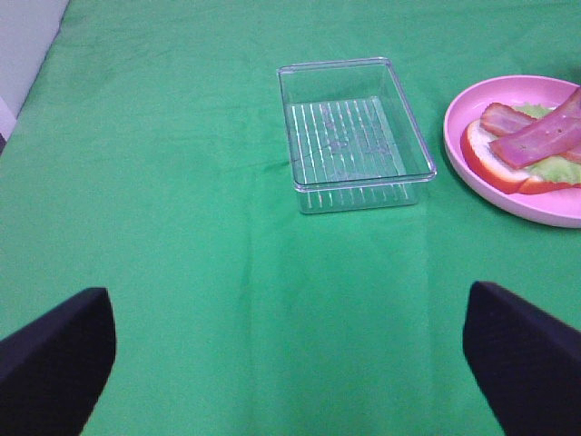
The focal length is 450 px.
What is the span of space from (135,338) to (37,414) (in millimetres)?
305

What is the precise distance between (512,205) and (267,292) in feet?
0.796

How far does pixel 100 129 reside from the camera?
53.4 cm

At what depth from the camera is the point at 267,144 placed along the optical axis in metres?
0.511

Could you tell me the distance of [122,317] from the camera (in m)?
0.383

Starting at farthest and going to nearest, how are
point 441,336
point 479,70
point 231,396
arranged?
point 479,70
point 441,336
point 231,396

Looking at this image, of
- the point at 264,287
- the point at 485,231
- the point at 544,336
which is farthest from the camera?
the point at 485,231

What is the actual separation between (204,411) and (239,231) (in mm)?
162

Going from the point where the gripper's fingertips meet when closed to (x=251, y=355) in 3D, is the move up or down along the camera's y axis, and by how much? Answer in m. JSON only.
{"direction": "down", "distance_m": 0.094}

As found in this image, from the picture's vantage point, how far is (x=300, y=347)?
36.3cm

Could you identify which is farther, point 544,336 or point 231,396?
point 231,396

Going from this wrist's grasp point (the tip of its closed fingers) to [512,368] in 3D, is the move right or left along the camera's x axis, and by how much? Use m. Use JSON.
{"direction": "right", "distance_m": 0.050}

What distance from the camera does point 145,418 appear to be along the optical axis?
0.333 metres

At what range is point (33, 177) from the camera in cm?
48.6

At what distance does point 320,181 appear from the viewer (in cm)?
47.2

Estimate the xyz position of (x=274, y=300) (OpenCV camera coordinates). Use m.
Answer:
(-0.012, 0.089, 0.390)

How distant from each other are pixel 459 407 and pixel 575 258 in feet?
0.603

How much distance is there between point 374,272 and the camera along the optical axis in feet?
1.329

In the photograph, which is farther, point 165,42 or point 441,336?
point 165,42

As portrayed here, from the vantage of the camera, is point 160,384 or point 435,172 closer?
point 160,384

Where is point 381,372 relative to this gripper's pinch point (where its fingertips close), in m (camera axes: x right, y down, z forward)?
(0.072, 0.104, 0.229)

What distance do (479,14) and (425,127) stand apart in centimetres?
27.5

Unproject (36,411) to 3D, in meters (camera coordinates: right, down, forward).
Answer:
(-0.048, 0.041, 0.086)

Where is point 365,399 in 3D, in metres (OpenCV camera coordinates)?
(0.057, 0.150, 0.338)

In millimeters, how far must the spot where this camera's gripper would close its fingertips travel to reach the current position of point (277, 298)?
275

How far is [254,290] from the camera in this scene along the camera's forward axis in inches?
15.58

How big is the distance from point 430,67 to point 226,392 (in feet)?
1.549
